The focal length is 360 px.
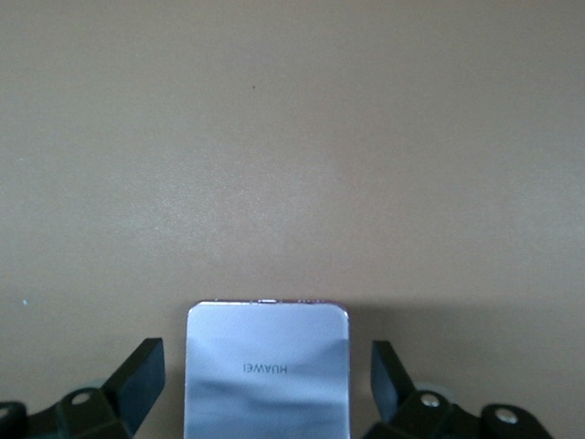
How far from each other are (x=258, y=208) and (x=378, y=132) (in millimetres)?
76

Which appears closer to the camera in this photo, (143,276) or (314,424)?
(314,424)

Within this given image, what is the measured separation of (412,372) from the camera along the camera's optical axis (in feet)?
0.568

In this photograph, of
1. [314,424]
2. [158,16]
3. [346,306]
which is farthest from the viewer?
[158,16]

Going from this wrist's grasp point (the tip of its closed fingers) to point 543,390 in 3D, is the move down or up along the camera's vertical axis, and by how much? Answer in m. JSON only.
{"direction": "down", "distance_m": 0.023}

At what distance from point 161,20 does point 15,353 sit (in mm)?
192

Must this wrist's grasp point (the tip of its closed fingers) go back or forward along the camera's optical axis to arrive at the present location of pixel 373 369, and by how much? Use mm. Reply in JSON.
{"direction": "back", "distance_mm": 20}

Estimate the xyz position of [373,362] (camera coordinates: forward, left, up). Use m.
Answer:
(0.143, -0.032, -0.057)

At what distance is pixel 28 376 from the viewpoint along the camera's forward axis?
0.573 ft

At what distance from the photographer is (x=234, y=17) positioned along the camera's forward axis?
0.197 m

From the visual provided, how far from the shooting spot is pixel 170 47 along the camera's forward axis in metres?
0.195

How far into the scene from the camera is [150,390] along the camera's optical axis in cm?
13.6

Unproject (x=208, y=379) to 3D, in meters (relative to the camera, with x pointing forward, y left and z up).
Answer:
(0.158, 0.039, -0.071)

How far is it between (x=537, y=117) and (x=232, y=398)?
0.210 meters

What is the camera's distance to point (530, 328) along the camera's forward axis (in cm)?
17.5

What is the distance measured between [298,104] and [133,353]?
141 millimetres

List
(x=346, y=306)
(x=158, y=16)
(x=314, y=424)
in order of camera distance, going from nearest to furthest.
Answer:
(x=314, y=424) → (x=346, y=306) → (x=158, y=16)

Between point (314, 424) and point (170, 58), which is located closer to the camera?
point (314, 424)

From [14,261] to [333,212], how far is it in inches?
6.59

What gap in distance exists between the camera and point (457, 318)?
0.176m

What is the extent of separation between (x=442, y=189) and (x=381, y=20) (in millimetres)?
101

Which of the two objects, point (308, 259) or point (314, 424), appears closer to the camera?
point (314, 424)

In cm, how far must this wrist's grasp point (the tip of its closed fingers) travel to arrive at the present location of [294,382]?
1.8

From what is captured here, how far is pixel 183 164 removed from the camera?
0.614 feet

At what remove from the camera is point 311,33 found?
19.5 centimetres

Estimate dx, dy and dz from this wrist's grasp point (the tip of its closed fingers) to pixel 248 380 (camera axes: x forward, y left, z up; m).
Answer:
(-0.006, 0.010, -0.011)

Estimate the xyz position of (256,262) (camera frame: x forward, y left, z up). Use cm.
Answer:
(18.1, 2.0, -2.1)
